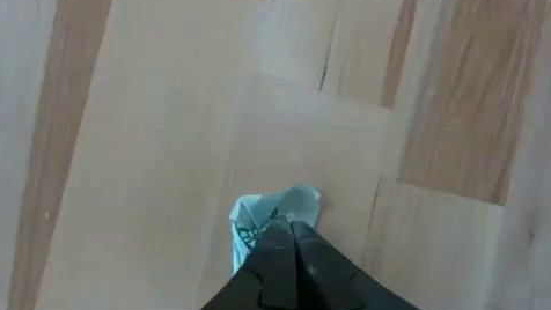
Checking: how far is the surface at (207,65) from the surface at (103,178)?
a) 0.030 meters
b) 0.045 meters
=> b
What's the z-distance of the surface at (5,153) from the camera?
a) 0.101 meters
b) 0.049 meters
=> a
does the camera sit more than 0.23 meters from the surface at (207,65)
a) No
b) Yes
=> a
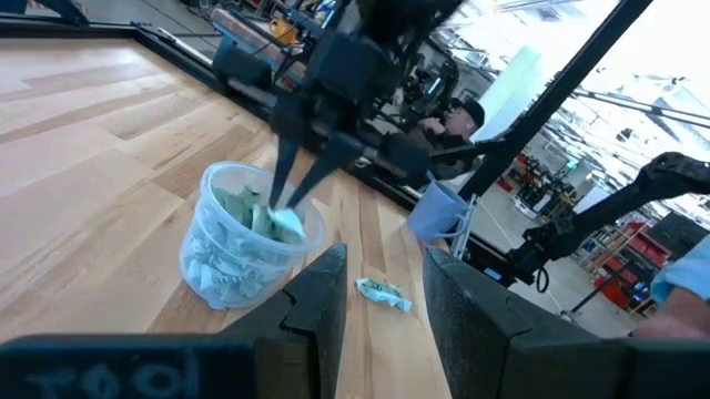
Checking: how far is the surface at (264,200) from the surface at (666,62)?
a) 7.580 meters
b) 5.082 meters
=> b
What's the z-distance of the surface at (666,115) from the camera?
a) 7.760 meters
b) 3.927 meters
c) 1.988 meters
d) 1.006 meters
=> b
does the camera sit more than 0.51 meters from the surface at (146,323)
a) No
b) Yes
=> a
